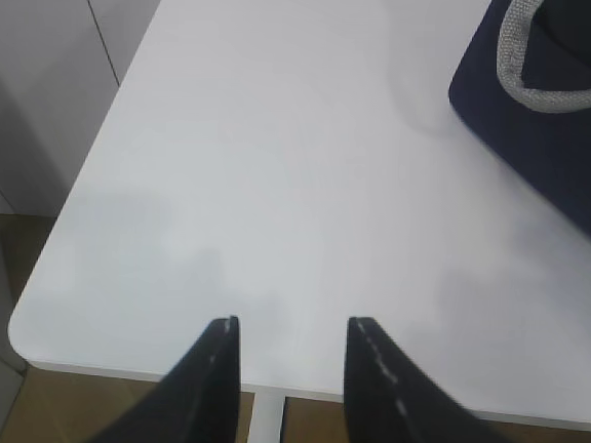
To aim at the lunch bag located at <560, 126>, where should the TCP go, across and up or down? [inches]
right 7.0, up 0.5
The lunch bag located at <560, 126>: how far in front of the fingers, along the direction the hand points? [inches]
9.1
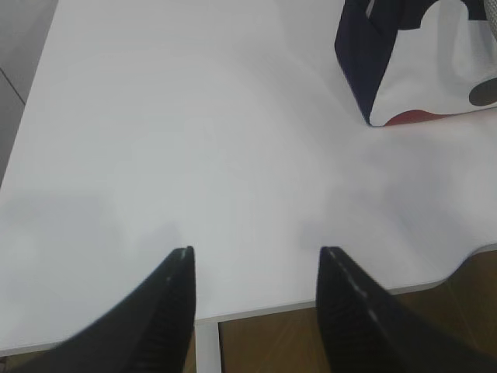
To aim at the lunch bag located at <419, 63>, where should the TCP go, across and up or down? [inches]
right 5.9, up 1.6
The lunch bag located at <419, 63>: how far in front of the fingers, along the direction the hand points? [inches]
10.1
